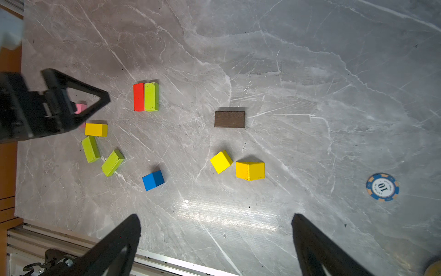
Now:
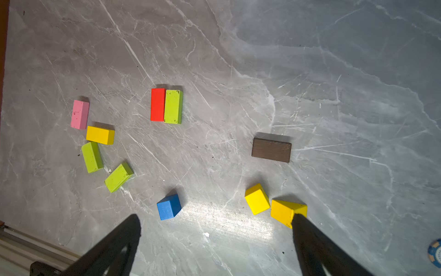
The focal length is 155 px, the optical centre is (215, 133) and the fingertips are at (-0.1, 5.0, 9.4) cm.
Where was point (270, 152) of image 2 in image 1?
[228, 121]
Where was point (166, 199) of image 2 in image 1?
[150, 174]
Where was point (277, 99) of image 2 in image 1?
[232, 78]
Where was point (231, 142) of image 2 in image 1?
[199, 119]
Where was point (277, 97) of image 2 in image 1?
[232, 76]
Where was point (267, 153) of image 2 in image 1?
[226, 122]
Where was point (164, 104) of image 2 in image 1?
[144, 96]
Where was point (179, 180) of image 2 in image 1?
[161, 158]
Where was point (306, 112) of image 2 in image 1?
[255, 84]
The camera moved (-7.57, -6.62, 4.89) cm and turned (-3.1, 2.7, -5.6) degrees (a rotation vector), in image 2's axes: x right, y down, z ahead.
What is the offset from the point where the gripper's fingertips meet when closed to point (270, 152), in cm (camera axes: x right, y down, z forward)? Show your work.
Match in image 1: (228, 121)
Lens distortion: small
With the camera's turn undone = (228, 121) rotated by (3.1, -2.7, 5.6) degrees = (222, 114)
Disparity in x = 222 - 270 = -48 px
Pixels from centre = 222 - 215 = 7 px
Depth = (focal length * move right - pixels from centre * move ahead) / disparity = (155 * (-7.57) - 7 * 4.89) / (-48) = (-1173.35 - 34.23) / (-48) = -1207.58 / (-48) = 25.2 cm
Right of the camera ~ 9.0 cm
Down from the camera ~ 2.8 cm
From the fingertips = (right, down, depth) - fingertips = (9.0, 2.8, 25.2) - (-0.1, 5.0, 9.4) = (9.1, -2.2, 15.8) cm
Between the fingers? no
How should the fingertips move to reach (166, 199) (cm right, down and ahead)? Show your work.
Match in image 1: (150, 174)
Lens distortion: small
With the camera's turn undone = (150, 174) rotated by (3.1, -2.7, 5.6) degrees = (139, 159)
Disparity in y = 159 - 199 = -40 px
Pixels from centre = 159 - 133 = 26 px
Depth = (focal length * move down - pixels from centre * move ahead) / disparity = (155 * (-6.62) - 26 * 4.89) / (-40) = (-1026.1 - 127.14) / (-40) = -1153.24 / (-40) = 28.8 cm
Right of the camera ~ -9.1 cm
Down from the camera ~ 11.4 cm
From the fingertips = (right, down, depth) - fingertips = (-9.1, 11.4, 28.8) - (-0.1, 5.0, 9.4) = (-9.0, 6.4, 19.4) cm
Between the fingers? no
